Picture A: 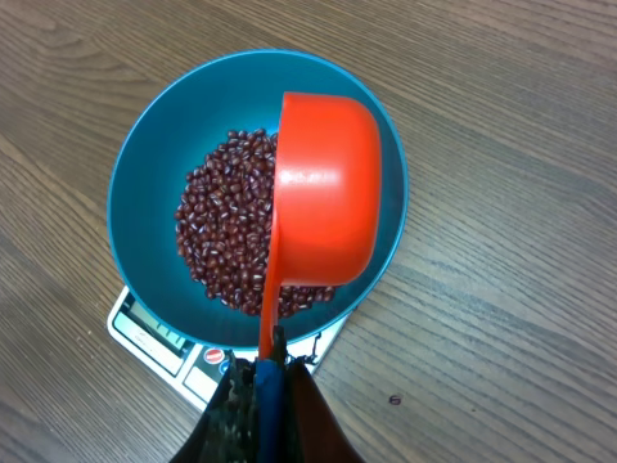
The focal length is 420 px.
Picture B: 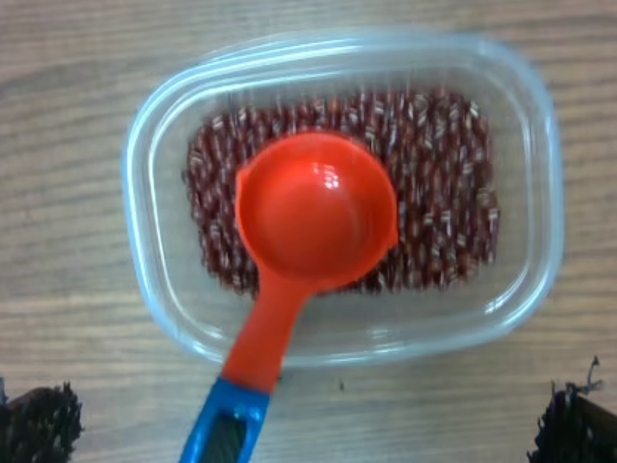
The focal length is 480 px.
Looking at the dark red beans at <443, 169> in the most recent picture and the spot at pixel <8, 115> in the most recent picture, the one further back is the spot at pixel <8, 115> in the most recent picture.
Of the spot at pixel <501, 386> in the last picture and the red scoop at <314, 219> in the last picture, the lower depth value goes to the red scoop at <314, 219> in the last picture.
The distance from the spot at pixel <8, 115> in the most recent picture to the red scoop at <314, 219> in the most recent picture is 171 millimeters.
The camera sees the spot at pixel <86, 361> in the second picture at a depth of 259 millimeters.
